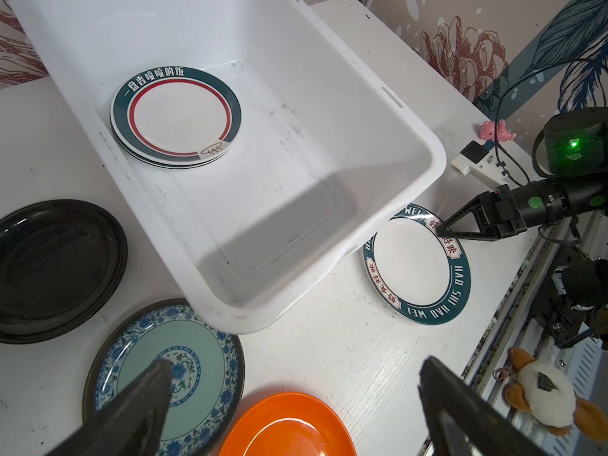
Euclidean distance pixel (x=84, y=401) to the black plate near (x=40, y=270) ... 14.1 centimeters
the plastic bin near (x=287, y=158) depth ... 42.5 centimeters
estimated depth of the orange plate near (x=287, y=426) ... 28.3 centimeters
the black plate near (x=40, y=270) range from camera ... 27.4 centimeters
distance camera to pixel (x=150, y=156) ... 33.5 centimeters
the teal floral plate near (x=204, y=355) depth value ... 28.8 centimeters
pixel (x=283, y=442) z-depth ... 27.7 centimeters
